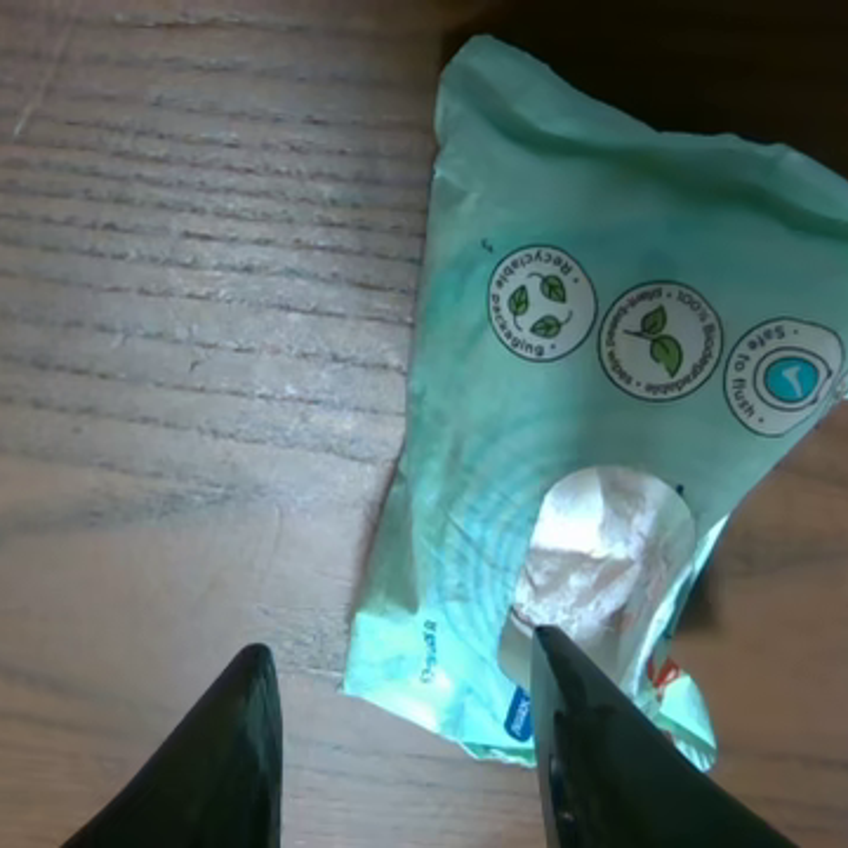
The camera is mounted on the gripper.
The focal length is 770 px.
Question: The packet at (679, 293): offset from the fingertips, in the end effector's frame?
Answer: right 3.7cm, up 4.6cm and forward 2.1cm

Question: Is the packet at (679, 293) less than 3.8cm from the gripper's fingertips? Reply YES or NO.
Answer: NO

